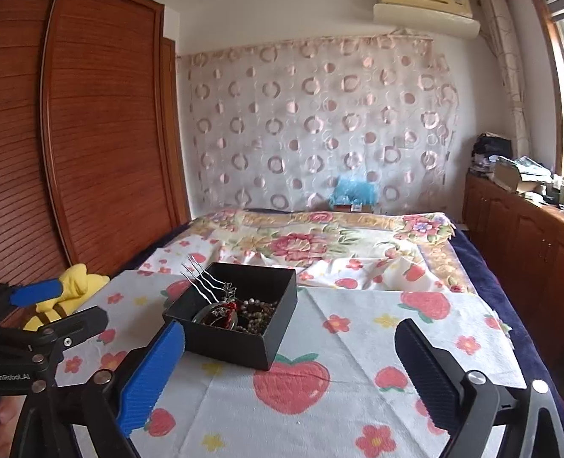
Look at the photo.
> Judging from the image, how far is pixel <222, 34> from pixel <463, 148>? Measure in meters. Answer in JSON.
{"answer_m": 2.30}
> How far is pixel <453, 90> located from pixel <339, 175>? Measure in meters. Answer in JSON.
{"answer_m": 1.26}
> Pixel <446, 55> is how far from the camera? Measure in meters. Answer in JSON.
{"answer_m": 1.47}
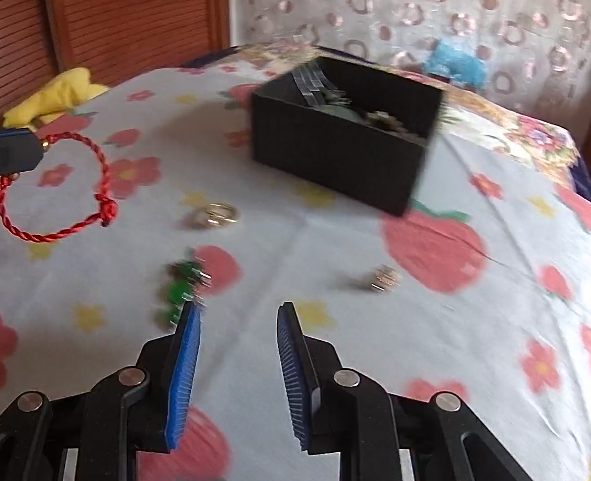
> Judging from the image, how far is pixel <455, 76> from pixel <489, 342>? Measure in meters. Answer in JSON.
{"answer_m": 1.96}
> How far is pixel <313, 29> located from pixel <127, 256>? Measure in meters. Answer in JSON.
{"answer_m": 2.21}
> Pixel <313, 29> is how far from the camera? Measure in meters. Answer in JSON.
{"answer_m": 1.90}
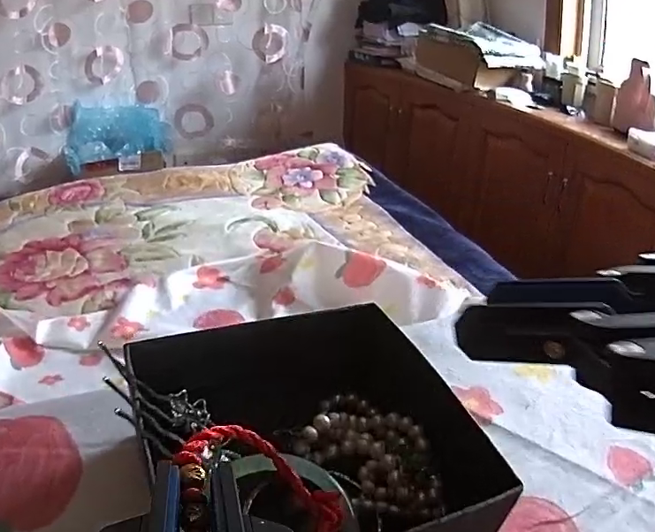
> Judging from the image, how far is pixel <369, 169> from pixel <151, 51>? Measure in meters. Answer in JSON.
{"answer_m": 1.02}
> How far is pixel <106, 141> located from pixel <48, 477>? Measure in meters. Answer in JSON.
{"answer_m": 1.84}
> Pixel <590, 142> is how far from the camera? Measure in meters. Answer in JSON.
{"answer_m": 1.34}
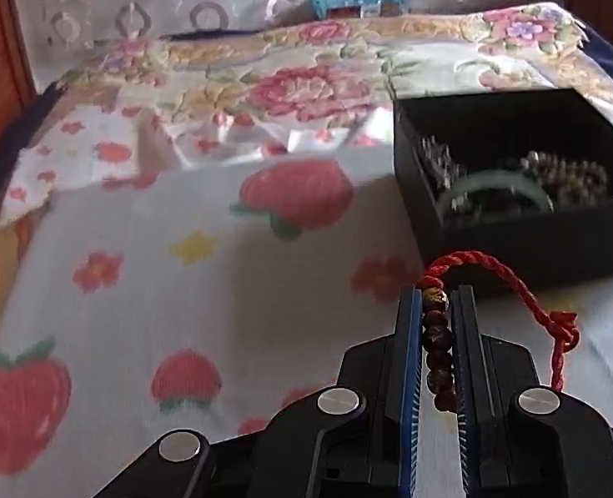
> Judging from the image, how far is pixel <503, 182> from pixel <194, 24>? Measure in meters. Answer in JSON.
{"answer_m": 2.02}
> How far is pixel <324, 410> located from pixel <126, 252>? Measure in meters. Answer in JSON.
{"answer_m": 0.27}
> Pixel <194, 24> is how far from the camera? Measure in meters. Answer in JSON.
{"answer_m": 1.98}
